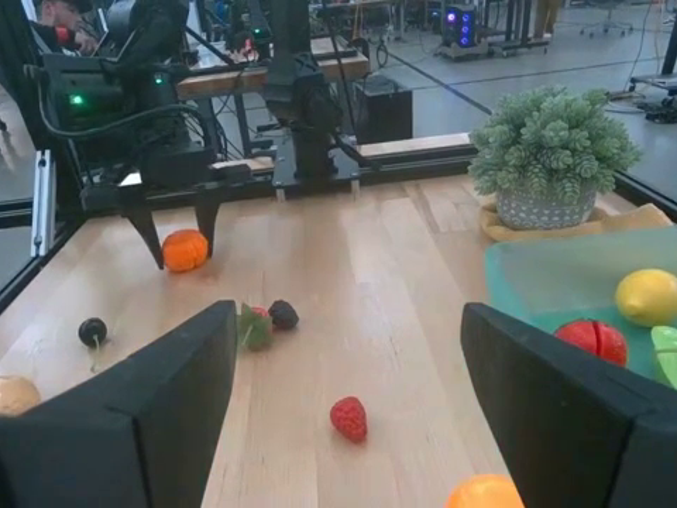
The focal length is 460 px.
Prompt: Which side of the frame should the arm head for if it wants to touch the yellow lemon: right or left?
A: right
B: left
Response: A

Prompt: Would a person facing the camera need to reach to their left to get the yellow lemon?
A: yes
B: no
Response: A

